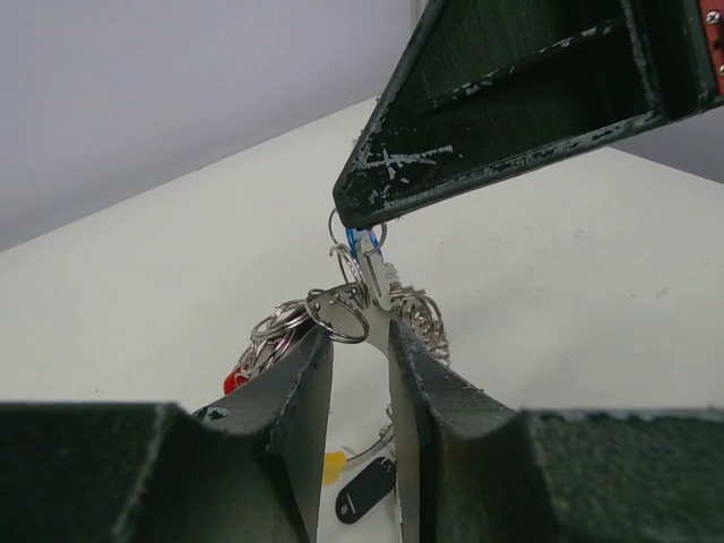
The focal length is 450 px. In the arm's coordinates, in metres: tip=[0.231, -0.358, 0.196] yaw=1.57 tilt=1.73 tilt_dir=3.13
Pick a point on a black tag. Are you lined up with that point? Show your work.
Black tag: pixel (376, 480)
Where the gripper would land if it went straight down: (383, 526)
Gap right in the image ≈ -0.004 m
Gap up in the image ≈ 0.026 m
Image right, in the arm's axes = (cos(yaw), sin(yaw)) = (cos(1.57), sin(1.57)) = (0.001, 1.000)
Image up, in the arm's axes = (-sin(yaw), cos(yaw)) = (-1.000, 0.001)
Move = gap right × image right + gap up × image up = -0.004 × (0.001, 1.000) + 0.026 × (-1.000, 0.001) = (-0.026, -0.004) m
Goal = tip + move = (0.231, -0.358) + (-0.026, -0.004) = (0.205, -0.362) m
Distance to move = √((-0.026)² + (-0.004)²) = 0.026 m
Lined up (within 0.02 m)? 0.026 ≥ 0.02, so no
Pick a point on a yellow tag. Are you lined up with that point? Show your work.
Yellow tag: pixel (335, 460)
Where the gripper would land if it went straight down: (383, 526)
Gap right in the image ≈ -0.030 m
Gap up in the image ≈ 0.038 m
Image right, in the arm's axes = (cos(yaw), sin(yaw)) = (cos(1.57), sin(1.57)) = (0.001, 1.000)
Image up, in the arm's axes = (-sin(yaw), cos(yaw)) = (-1.000, 0.001)
Move = gap right × image right + gap up × image up = -0.030 × (0.001, 1.000) + 0.038 × (-1.000, 0.001) = (-0.038, -0.030) m
Goal = tip + move = (0.231, -0.358) + (-0.038, -0.030) = (0.193, -0.388) m
Distance to move = √((-0.038)² + (-0.030)²) = 0.048 m
Lined up (within 0.02 m)? 0.048 ≥ 0.02, so no
